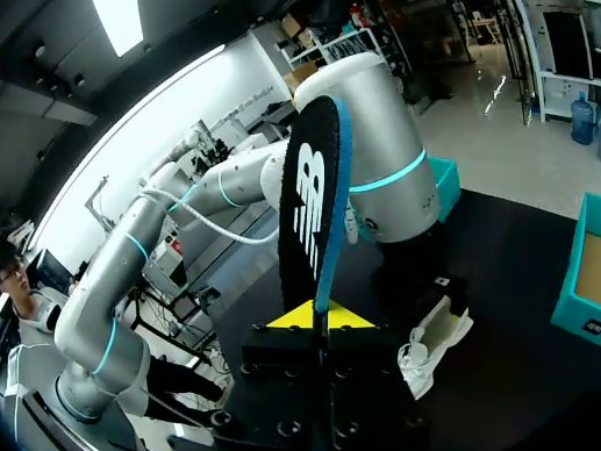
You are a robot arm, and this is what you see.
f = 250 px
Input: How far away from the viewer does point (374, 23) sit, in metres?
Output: around 2.245 metres
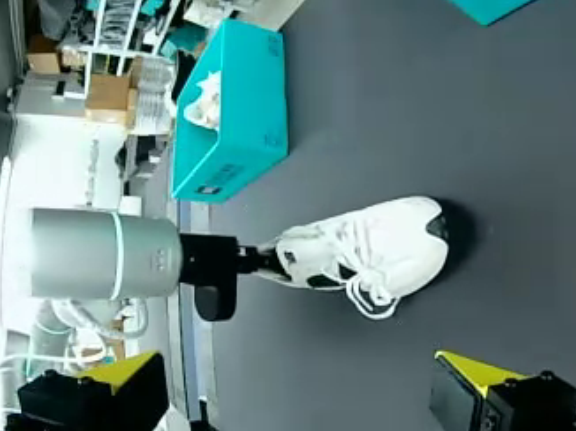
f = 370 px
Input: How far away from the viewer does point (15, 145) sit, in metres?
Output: around 4.088 metres
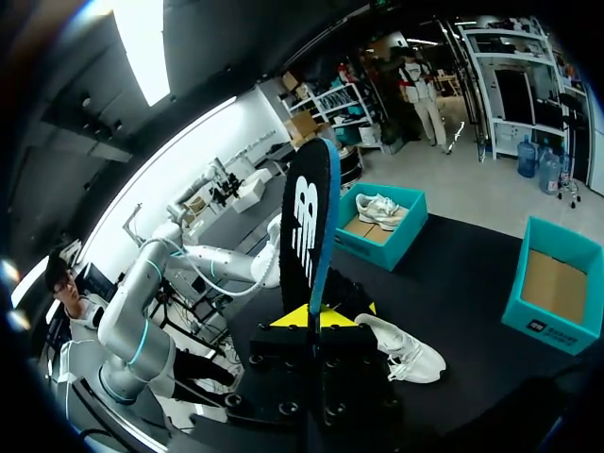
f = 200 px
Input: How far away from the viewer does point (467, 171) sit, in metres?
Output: around 1.845 metres
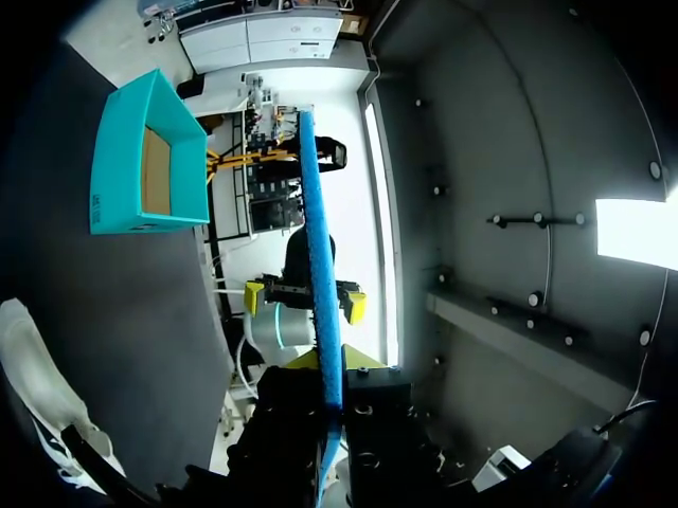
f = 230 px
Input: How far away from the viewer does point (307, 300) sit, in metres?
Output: around 0.292 metres
